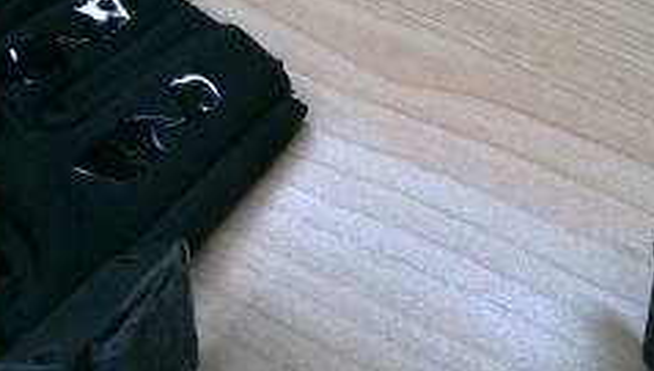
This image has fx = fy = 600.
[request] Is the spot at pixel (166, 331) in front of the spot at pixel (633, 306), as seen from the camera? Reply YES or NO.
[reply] YES.
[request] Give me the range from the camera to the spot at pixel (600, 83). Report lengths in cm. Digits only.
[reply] 13.1
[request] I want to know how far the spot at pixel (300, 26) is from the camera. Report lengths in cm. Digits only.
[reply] 14.6
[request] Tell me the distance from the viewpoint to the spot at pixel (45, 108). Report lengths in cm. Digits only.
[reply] 11.9
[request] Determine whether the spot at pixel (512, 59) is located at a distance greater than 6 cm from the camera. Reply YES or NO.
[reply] YES.
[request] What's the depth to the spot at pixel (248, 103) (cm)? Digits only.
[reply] 12.1
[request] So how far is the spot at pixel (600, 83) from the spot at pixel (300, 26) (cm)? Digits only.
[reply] 7.0
